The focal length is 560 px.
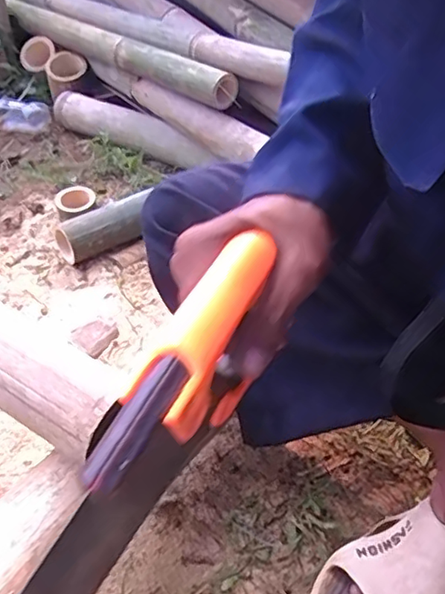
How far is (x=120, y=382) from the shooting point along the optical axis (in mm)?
660

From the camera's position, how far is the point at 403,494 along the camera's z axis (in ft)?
1.933

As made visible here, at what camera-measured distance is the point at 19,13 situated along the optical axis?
1076 mm

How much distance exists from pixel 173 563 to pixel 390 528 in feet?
0.638

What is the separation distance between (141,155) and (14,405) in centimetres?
63.5

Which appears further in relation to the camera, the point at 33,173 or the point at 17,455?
the point at 33,173

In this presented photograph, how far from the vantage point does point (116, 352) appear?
2.253ft

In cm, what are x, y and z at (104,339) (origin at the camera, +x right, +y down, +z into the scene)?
(-14.6, 5.1, 69.5)

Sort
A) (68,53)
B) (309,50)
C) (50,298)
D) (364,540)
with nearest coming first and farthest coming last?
(309,50) → (364,540) → (50,298) → (68,53)

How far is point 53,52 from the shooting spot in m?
1.072

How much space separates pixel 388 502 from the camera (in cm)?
58.4

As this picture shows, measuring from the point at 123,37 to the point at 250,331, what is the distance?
0.822 m

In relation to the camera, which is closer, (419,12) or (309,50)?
(419,12)

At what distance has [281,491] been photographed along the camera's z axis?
0.572 metres

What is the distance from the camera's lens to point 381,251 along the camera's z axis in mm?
446

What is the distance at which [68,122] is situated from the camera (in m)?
1.038

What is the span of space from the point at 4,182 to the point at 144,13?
0.403m

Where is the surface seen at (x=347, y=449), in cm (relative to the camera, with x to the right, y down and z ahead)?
(13.3, 16.0, 60.9)

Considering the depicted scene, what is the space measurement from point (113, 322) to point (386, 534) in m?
0.393

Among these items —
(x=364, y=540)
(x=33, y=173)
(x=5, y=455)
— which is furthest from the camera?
(x=33, y=173)

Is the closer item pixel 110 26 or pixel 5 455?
pixel 5 455

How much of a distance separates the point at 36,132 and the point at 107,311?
0.504 metres

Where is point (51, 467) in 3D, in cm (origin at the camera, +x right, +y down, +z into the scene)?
(-12.8, 12.7, 42.4)
